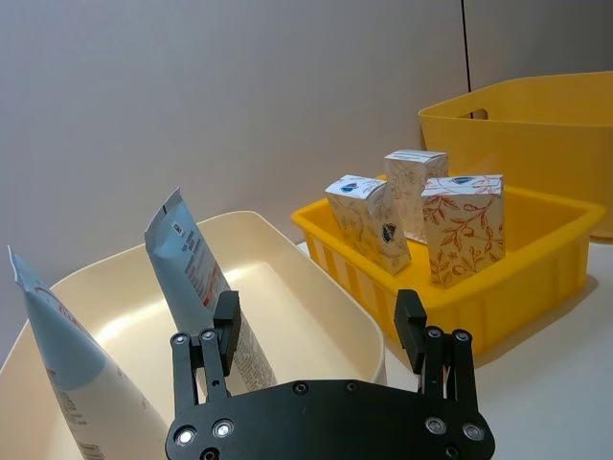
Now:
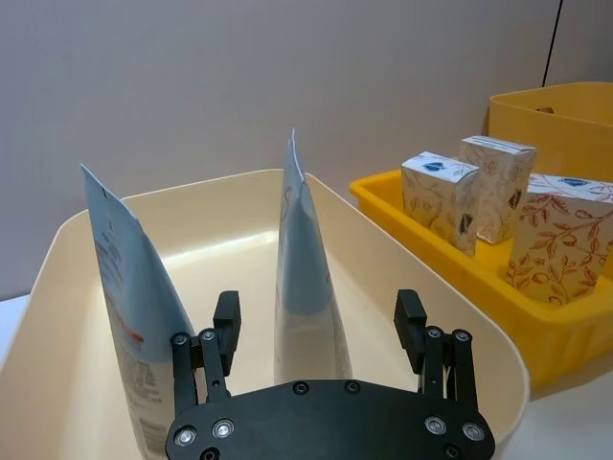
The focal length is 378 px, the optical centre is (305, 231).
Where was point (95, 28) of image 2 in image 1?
[47, 127]
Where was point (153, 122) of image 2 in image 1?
[111, 193]
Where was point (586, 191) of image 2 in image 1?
[469, 186]
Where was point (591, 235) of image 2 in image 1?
[483, 224]
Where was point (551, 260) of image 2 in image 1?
[461, 252]
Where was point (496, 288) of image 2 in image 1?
[389, 287]
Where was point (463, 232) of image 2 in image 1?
[388, 240]
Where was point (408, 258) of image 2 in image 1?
[319, 273]
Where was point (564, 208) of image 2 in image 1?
[454, 205]
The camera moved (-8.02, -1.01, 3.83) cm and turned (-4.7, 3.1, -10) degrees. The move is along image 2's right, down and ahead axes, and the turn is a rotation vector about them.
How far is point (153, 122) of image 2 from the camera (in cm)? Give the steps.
Match in image 1: (111, 193)
Lens distortion: small
Without the rotation = (111, 193) rotated by (4.7, -3.1, 10) degrees = (94, 123)
Shift in x = 94 - 153 = -59 px
Pixels from centre = 94 - 305 = -211 px
Depth = (focal length * move right - pixels from centre * move ahead) / shift = (378 * (-8.02) - (-211) * 3.83) / (-59) = (-3031.56 - (-808.13)) / (-59) = -2223.43 / (-59) = 37.7 cm
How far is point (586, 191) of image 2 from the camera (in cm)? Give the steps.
Match in image 1: (469, 186)
Lens distortion: small
Without the rotation = (469, 186) rotated by (4.7, -3.1, 10) degrees = (455, 183)
Shift in x = 455 - 586 = -131 px
Pixels from centre = 455 - 305 = 150 px
Depth = (focal length * move right - pixels from centre * move ahead) / shift = (378 * (-8.02) - 150 * 3.83) / (-131) = (-3031.56 - 574.5) / (-131) = -3606.06 / (-131) = 27.5 cm
